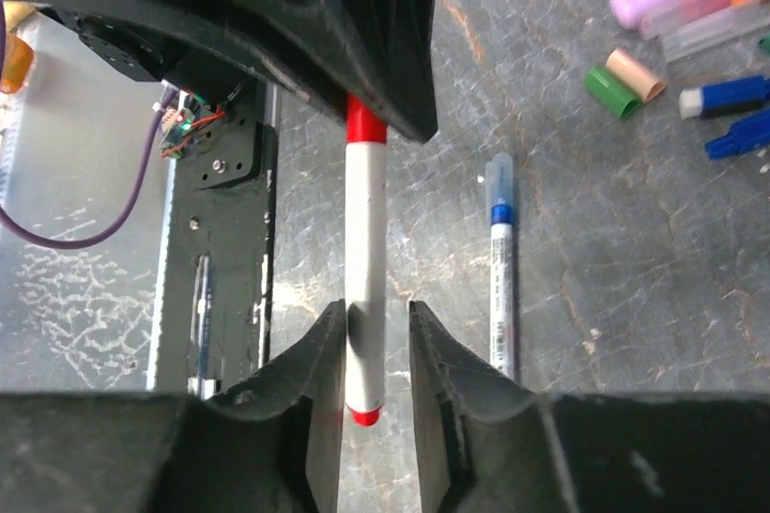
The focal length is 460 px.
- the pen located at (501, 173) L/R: Right
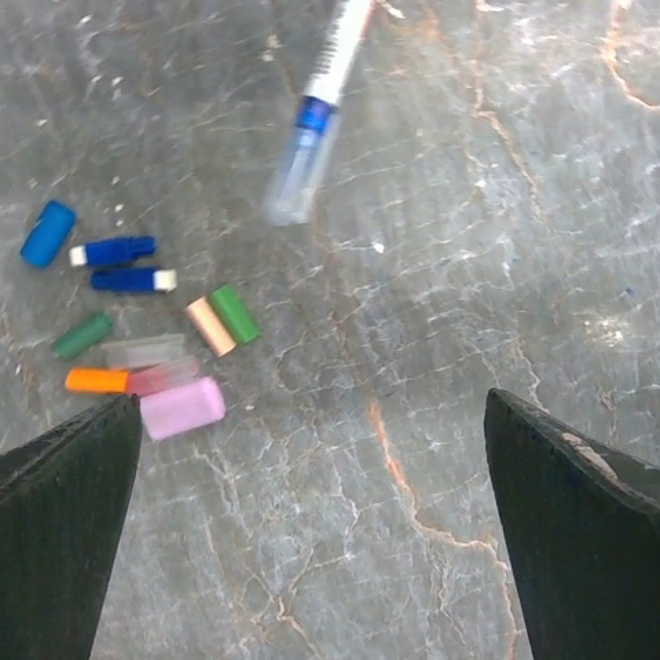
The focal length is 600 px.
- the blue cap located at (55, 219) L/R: Left
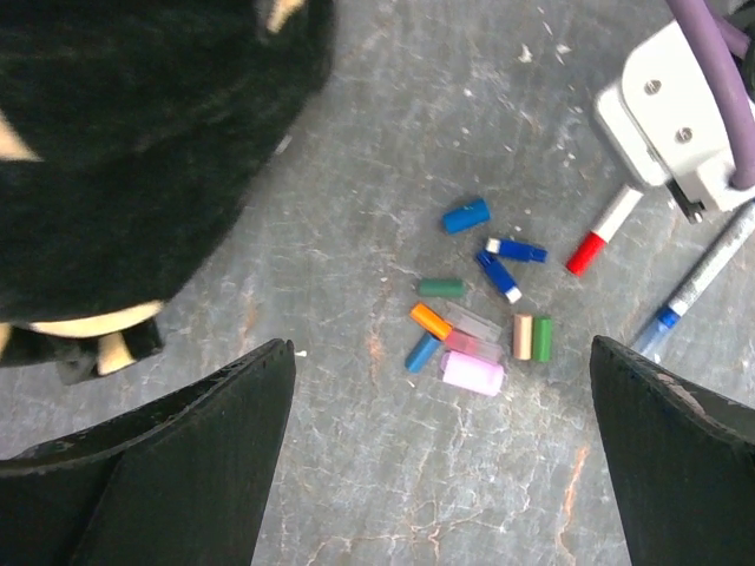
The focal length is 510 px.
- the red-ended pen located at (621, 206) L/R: Right
